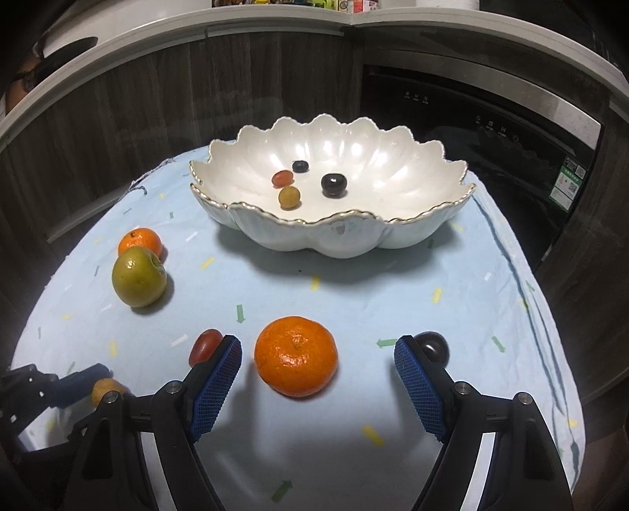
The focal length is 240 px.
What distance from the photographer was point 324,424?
114 mm

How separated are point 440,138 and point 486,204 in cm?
24.3

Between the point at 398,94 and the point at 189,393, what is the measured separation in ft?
2.088

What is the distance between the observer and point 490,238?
22.0cm

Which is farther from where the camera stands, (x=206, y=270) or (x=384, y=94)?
(x=384, y=94)

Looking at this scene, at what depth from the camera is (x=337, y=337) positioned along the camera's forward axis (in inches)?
6.03

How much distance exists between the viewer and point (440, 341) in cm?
12.5

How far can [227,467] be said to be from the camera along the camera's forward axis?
93 millimetres

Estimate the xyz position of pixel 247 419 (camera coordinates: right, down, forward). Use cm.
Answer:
(-3.8, 8.3, 11.5)

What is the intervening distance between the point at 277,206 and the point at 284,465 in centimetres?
22.9

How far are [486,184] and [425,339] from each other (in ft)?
1.355

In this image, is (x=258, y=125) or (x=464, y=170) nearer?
(x=464, y=170)

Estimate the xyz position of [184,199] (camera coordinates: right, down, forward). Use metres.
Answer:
(-0.172, -0.096, 0.275)

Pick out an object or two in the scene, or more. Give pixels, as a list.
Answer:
- green sticker (566, 188)

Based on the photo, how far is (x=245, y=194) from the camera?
0.255m

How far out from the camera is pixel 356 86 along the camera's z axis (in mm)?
529

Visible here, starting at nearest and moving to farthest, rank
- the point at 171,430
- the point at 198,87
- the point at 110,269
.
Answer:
the point at 171,430
the point at 110,269
the point at 198,87

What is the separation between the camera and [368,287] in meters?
0.181
